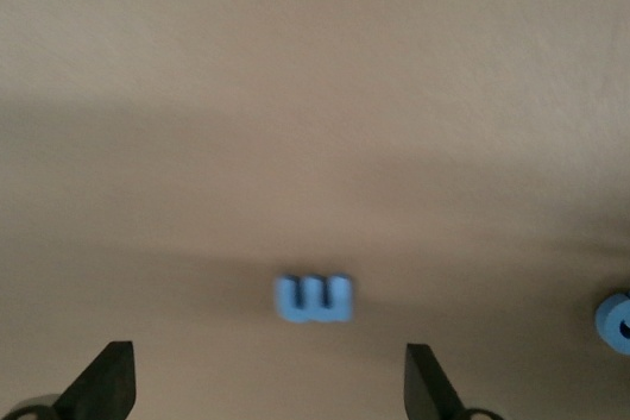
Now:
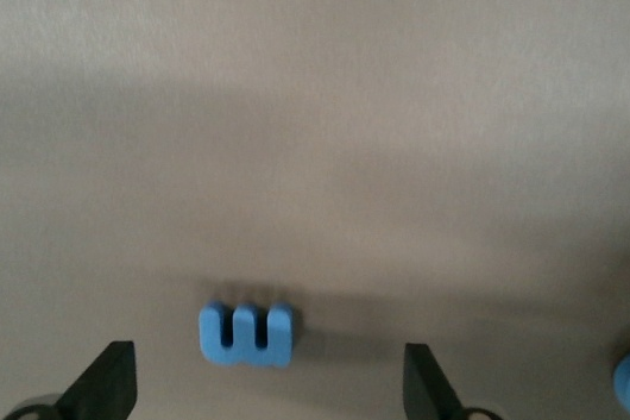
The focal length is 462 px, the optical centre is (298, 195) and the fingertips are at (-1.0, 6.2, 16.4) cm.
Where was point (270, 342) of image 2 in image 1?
[334, 303]
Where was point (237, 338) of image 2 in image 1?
[306, 301]
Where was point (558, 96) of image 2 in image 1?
[543, 106]
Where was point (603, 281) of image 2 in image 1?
[585, 243]
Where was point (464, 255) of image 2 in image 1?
[480, 229]
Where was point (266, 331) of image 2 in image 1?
[330, 295]
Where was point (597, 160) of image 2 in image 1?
[575, 152]
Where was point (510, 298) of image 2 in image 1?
[516, 260]
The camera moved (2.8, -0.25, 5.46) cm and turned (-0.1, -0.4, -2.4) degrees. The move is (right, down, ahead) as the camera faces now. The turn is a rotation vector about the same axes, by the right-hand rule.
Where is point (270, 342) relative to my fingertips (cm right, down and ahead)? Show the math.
Match in image 1: (334, 303)
Lens distortion: small
Without the rotation = (334, 303) rotated by (0.1, 0.4, 2.4) degrees = (333, 304)
Parallax in x = 333 - 270 = 63 px
Pixels from centre = 333 - 298 = 35 px
Depth = (focal length × move right - pixels from centre × move ahead) / parallax = (462 × 2.8 - 35 × 5.46) / 63 = (1293.6 - 191.1) / 63 = 1102.5 / 63 = 17.5 cm
Right of the camera = (x - centre x) × depth / focal length = (270 - 298) × 17.5 / 462 = -1.1 cm
Down from the camera = (y - centre y) × depth / focal length = (342 - 195) × 17.5 / 462 = 5.6 cm
Offset = (right, down, depth) - fingertips = (-1.1, 5.6, 17.5) - (-1.0, 6.2, 16.4) = (-0.1, -0.6, 1.1) cm
Between the fingers? maybe
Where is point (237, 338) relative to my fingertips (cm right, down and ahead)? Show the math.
Match in image 1: (306, 301)
Lens distortion: small
Without the rotation = (306, 301) rotated by (0.1, 0.4, 2.4) degrees = (305, 300)
Parallax in x = 305 - 237 = 68 px
Pixels from centre = 305 - 298 = 7 px
Depth = (focal length × move right - pixels from centre × move ahead) / parallax = (462 × 2.8 - 7 × 5.46) / 68 = (1293.6 - 38.22) / 68 = 1255.38 / 68 = 18.5 cm
Right of the camera = (x - centre x) × depth / focal length = (237 - 298) × 18.5 / 462 = -2.4 cm
Down from the camera = (y - centre y) × depth / focal length = (338 - 195) × 18.5 / 462 = 5.7 cm
Offset = (right, down, depth) - fingertips = (-2.4, 5.7, 18.5) - (-1.0, 6.2, 16.4) = (-1.4, -0.5, 2.1) cm
Between the fingers? no
